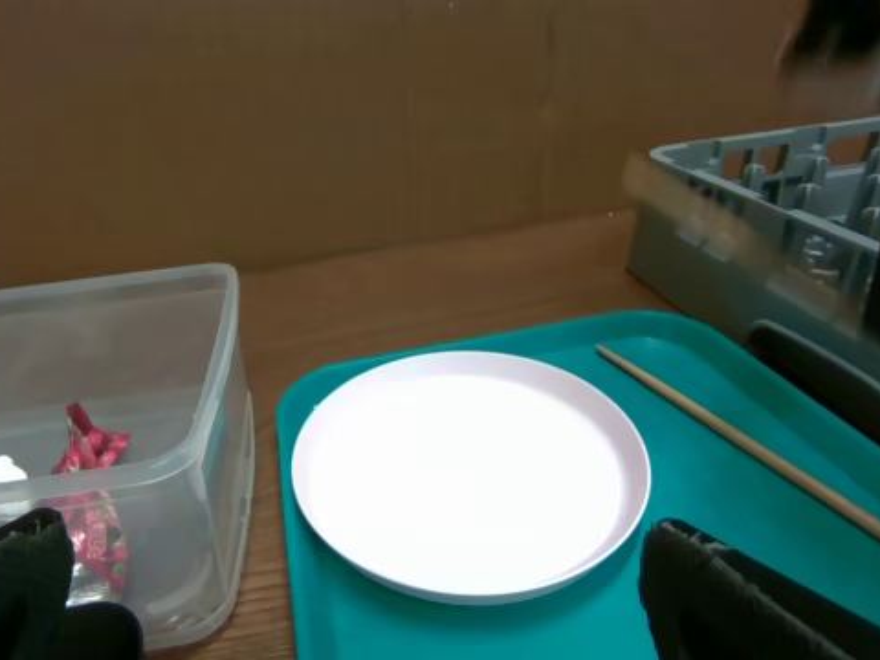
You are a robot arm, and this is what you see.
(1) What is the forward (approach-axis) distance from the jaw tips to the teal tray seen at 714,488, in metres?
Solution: 0.17 metres more.
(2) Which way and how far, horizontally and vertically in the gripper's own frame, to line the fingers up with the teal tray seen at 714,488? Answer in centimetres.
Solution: It's 19 centimetres right and 14 centimetres down in the gripper's frame.
